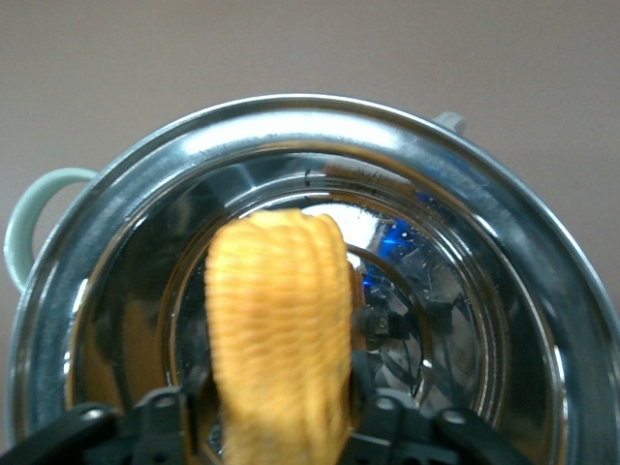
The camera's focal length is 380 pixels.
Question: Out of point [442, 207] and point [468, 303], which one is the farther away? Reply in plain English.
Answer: Point [468, 303], it's more distant.

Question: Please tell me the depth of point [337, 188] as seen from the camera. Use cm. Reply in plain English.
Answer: Looks like 19.4 cm.

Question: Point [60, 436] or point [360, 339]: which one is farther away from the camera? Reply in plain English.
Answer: Farther: point [360, 339]

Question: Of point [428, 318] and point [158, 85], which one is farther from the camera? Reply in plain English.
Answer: Point [158, 85] is further.

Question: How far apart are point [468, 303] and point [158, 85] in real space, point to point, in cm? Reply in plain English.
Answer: 28.6 cm

